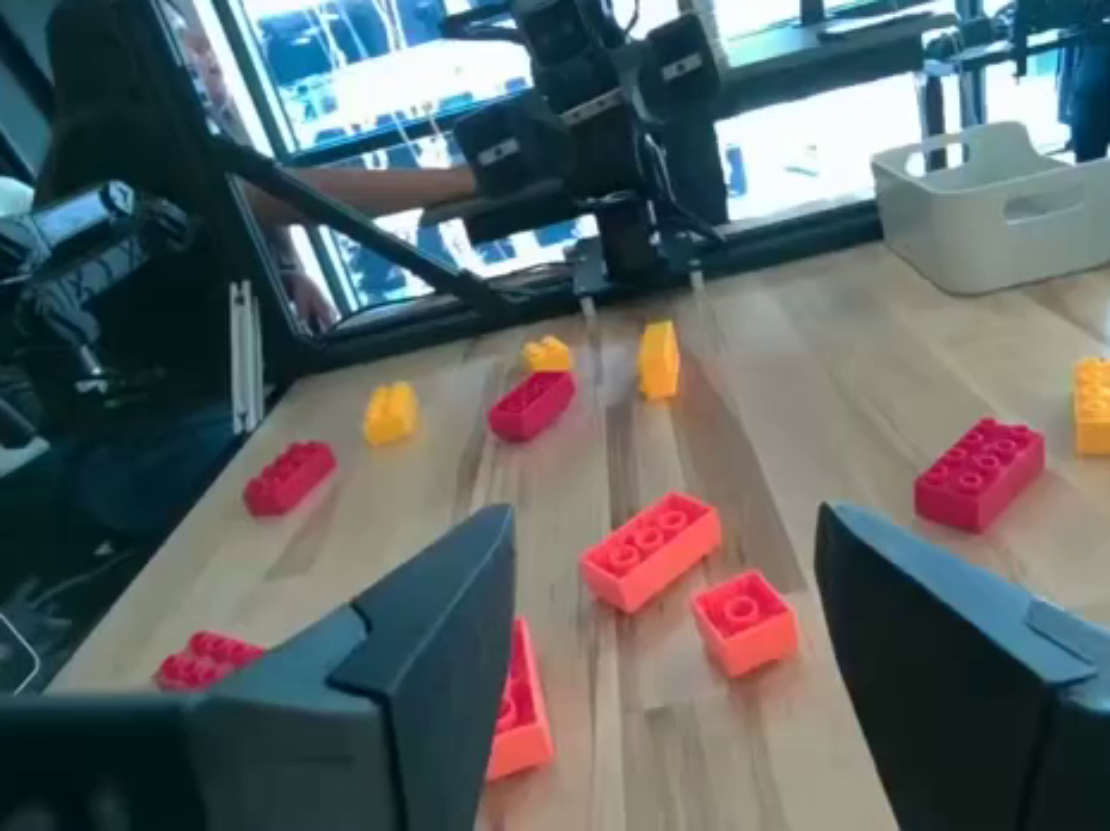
- To reach the orange block at (660, 545), does the red block at (987, 469) need to go left or right, judging by the image?
= left
- Does the red block at (987, 469) have a width larger than 14mm? Write 1 for yes and 0 for no.
= 1
- Is the width of the orange block at (660, 545) larger than 20mm? Write 1 for yes and 0 for no.
= 1
